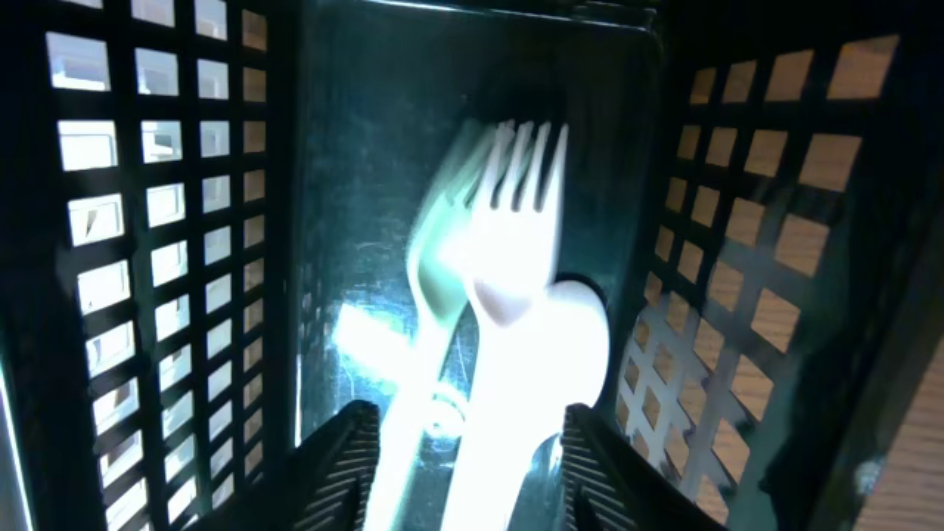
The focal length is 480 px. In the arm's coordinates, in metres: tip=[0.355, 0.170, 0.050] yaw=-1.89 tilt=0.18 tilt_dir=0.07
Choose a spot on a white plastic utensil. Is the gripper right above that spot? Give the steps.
White plastic utensil: pixel (434, 251)
Spot straight below the gripper: (479, 344)
Offset right in the picture: about -0.013 m
Offset up in the picture: about 0.026 m
Picture right, in the arm's axes = (cos(yaw), sin(yaw)) = (cos(-1.89), sin(-1.89)) = (-0.314, -0.949)
Picture up, in the arm's axes = (-sin(yaw), cos(yaw)) = (0.949, -0.314)
Move = offset right * picture right + offset up * picture up = -0.013 * (-0.314, -0.949) + 0.026 * (0.949, -0.314) = (0.029, 0.004) m
Target = tip + move = (0.355, 0.170) + (0.029, 0.004) = (0.384, 0.174) m
Distance to move = sqrt(0.029^2 + 0.004^2) = 0.029 m
Lined up (within 0.02 m)? 0.029 >= 0.02, so no
